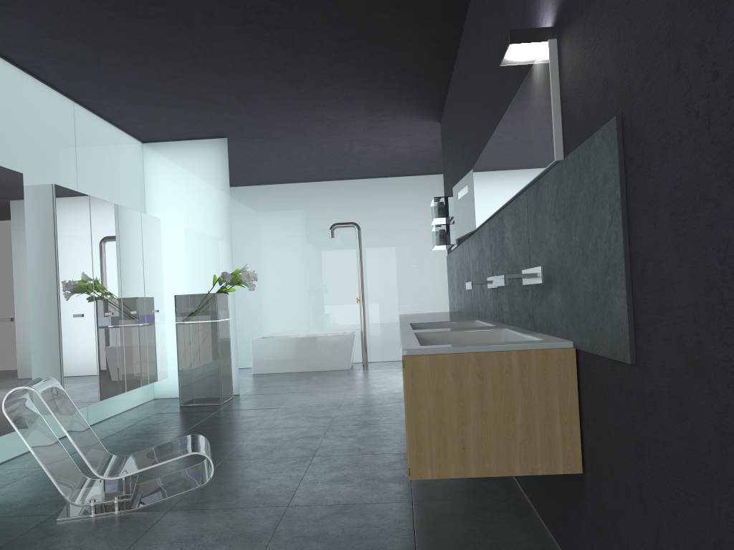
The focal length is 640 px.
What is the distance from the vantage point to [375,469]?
487 cm

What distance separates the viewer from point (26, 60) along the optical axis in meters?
6.15

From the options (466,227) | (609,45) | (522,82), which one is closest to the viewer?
(609,45)

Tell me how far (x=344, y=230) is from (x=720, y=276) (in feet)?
38.4

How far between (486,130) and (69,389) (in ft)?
15.1

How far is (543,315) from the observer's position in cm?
321

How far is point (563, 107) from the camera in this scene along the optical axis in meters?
2.72

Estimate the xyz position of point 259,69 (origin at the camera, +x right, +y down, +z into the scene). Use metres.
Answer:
(-1.13, -2.32, 6.72)

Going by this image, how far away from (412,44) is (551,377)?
4540mm

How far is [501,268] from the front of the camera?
14.5ft

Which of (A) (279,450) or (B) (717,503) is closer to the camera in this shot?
(B) (717,503)

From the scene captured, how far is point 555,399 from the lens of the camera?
2686mm

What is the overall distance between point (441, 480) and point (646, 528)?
2.55 meters

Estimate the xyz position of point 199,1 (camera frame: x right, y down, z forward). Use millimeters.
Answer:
(-1353, -2329, 5138)

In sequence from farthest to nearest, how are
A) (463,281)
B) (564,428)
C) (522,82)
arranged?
(463,281), (522,82), (564,428)

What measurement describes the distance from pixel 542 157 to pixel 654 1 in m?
1.23

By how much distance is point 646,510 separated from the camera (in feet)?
6.59

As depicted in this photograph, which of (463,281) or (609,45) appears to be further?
(463,281)

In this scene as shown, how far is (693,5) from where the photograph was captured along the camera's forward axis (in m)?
1.53

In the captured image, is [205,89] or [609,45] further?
[205,89]

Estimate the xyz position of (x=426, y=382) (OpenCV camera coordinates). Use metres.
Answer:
(0.25, 0.40, 2.71)

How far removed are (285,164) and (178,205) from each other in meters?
2.62

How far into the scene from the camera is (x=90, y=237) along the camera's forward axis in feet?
22.2
